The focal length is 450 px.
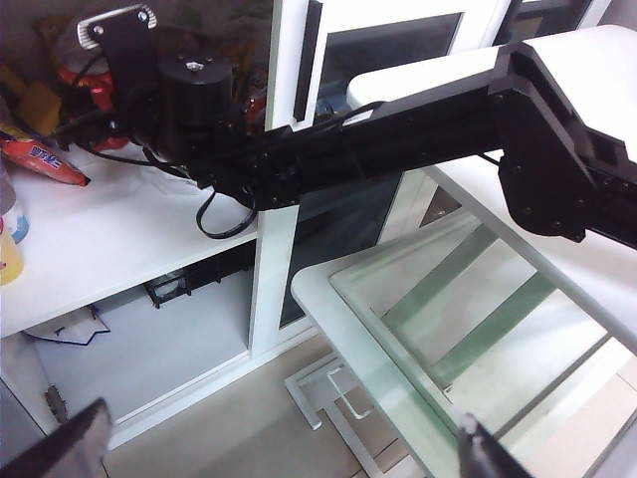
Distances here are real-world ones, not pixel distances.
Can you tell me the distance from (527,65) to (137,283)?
58.1 cm

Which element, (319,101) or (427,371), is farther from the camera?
(427,371)

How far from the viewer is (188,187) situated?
797mm

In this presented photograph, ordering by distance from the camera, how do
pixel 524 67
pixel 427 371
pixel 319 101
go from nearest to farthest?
pixel 524 67, pixel 319 101, pixel 427 371

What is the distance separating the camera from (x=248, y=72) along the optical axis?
2.755 ft

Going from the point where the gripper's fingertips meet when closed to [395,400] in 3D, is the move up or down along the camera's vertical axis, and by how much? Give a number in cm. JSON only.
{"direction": "down", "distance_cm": 20.8}

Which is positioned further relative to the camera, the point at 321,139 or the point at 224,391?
the point at 224,391

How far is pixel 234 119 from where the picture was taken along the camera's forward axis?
0.41 metres

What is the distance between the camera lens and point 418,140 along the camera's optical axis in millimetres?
335

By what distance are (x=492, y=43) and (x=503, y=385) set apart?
567 mm

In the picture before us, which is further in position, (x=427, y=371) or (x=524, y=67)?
(x=427, y=371)

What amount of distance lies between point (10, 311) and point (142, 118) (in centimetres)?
35.1

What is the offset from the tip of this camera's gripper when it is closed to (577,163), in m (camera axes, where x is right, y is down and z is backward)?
(0.164, -0.085, -0.186)

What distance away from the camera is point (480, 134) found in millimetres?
309

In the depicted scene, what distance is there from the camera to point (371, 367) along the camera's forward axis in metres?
0.72

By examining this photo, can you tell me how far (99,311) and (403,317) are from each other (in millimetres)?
720

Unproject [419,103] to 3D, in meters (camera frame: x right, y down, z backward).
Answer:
(0.066, -0.098, -0.324)

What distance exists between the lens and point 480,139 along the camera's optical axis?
1.020ft

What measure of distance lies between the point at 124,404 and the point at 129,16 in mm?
786

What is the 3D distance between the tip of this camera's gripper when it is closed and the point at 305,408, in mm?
1011

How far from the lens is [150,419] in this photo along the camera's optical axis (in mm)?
968

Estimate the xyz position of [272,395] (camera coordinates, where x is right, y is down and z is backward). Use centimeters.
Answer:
(-12.9, 36.5, -106.4)

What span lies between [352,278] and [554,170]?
574mm

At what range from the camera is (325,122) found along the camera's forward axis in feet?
1.23

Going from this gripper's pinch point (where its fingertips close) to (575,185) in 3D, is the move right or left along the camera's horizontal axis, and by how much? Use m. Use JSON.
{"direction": "right", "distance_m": 0.166}

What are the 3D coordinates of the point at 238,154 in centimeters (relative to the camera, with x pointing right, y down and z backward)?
(-8.1, -7.8, -41.2)

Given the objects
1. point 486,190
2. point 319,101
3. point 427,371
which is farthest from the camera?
point 427,371
